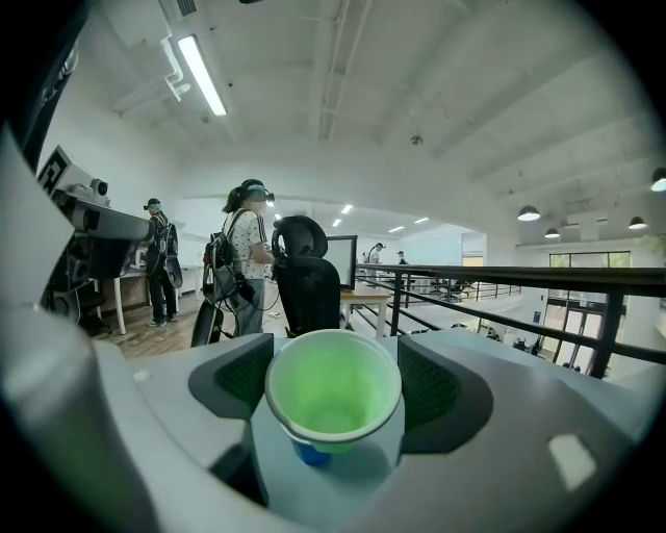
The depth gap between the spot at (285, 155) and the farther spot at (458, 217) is 80 cm.
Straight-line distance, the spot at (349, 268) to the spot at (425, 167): 357 cm.
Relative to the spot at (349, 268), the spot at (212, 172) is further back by 115 cm.
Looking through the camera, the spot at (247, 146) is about 252 cm away.
